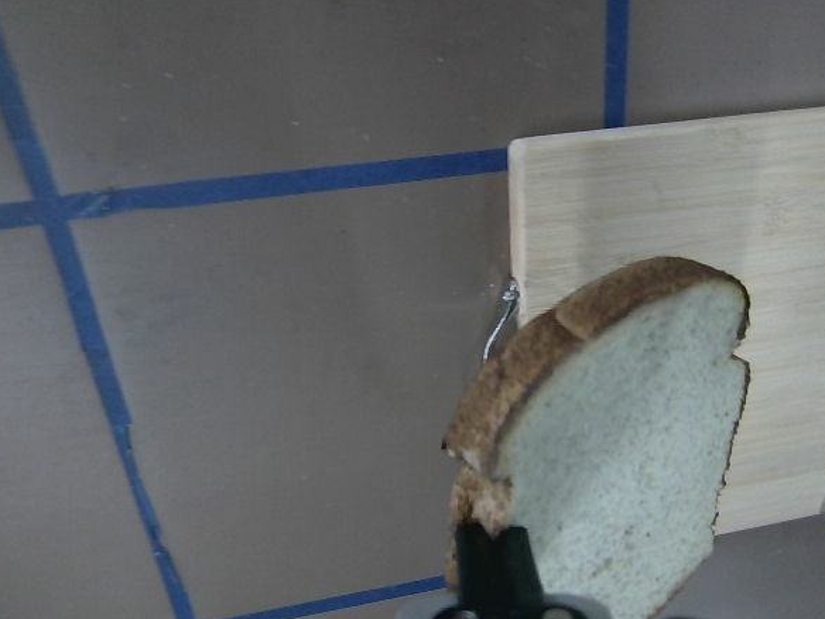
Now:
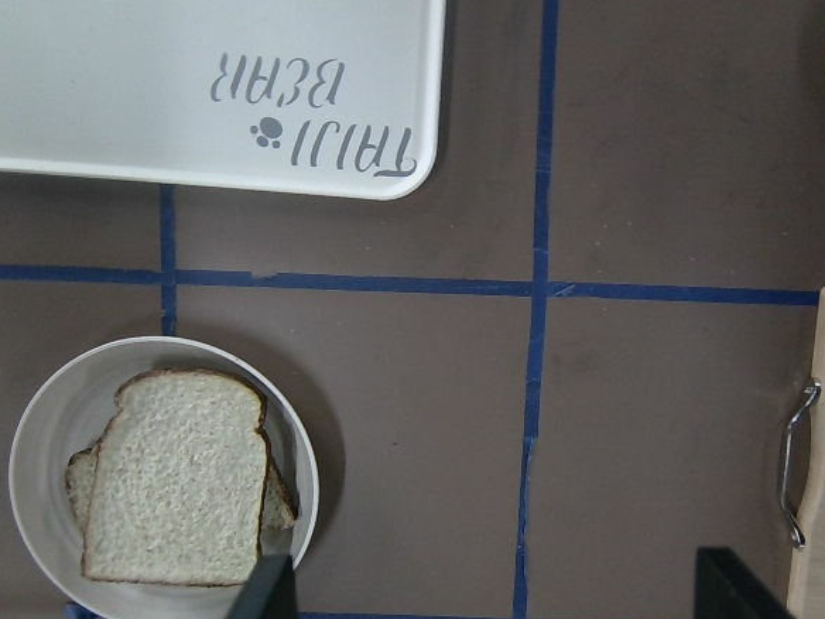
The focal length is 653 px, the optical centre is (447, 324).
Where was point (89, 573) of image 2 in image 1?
out of view
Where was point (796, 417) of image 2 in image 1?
[494, 335]
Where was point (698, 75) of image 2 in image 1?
out of view
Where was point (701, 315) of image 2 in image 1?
[336, 212]
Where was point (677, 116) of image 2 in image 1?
out of view
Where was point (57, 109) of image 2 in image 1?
out of view
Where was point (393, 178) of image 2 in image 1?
out of view
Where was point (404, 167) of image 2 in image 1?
out of view
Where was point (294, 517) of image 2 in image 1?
out of view
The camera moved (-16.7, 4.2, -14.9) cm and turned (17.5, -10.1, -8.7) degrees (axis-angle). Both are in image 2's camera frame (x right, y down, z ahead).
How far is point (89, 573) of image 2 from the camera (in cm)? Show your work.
In image 1: out of view, so can't triangulate
Depth ≈ 39.9 cm
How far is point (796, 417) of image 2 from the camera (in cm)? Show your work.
In image 1: (494, 335)
Lens distortion: small
Without the rotation = (494, 335) rotated by (-17.5, 10.1, 8.7) degrees = (600, 562)
Disparity in x = 600 - 796 = -196 px
Pixels from centre = 600 - 447 = 153 px
Depth = (focal length · move right - pixels from centre · move ahead) / disparity = (653 · (-16.7) - 153 · (-14.9)) / (-196) = (-10905.1 - (-2279.7)) / (-196) = -8625.4 / (-196) = 44.0 cm
